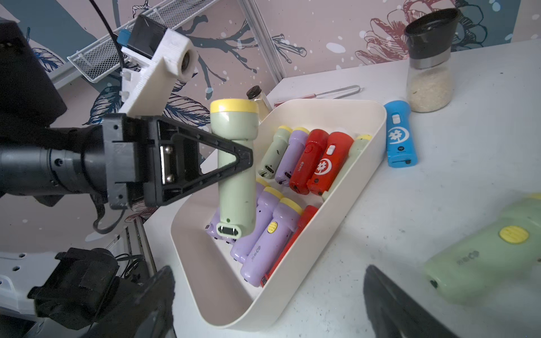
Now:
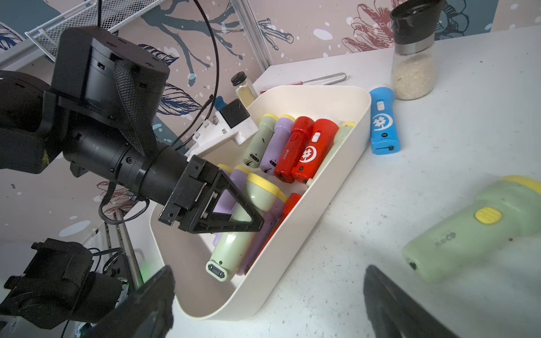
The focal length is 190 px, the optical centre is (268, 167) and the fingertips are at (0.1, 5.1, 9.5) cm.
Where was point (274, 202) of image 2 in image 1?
[290, 214]
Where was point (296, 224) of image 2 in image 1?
[312, 237]
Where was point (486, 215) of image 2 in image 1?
[511, 233]
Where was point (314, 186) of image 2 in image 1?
[331, 199]
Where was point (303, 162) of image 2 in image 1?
[318, 174]
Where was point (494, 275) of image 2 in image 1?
[522, 297]
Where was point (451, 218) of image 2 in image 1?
[474, 235]
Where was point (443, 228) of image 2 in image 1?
[466, 246]
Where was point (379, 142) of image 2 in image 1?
[396, 155]
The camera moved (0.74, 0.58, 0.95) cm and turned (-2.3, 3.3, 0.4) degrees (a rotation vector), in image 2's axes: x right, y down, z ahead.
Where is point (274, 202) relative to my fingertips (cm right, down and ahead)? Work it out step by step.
In image 1: (290, 214)
Lens distortion: small
Corrected for the turn = (290, 214) rotated by (2.3, -3.3, -0.4) degrees = (279, 206)
Disparity in x = 279 - 274 = 5 px, too small to triangulate
Estimated depth ≈ 27.1 cm
Right of the camera ≈ 0.8 cm
Down from the camera ≈ 4.6 cm
From the fingertips = (right, down, depth) - fingertips = (0.8, 4.6, 27.1) - (0.1, 5.1, 9.5) = (0.7, -0.5, 17.6) cm
Between the fingers? no
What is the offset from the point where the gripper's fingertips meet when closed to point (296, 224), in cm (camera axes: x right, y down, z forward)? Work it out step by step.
In image 1: (312, 237)
Lens distortion: small
Corrected for the turn = (312, 237) rotated by (2.3, -3.3, -0.4) degrees = (301, 227)
Disparity in x = 301 - 296 = 5 px, too small to triangulate
Estimated depth ≈ 22.6 cm
Right of the camera ≈ 3.3 cm
Down from the camera ≈ 6.4 cm
From the fingertips = (right, down, depth) - fingertips = (3.3, 6.4, 22.6) - (0.1, 5.1, 9.5) = (3.2, 1.3, 13.1) cm
Between the fingers? no
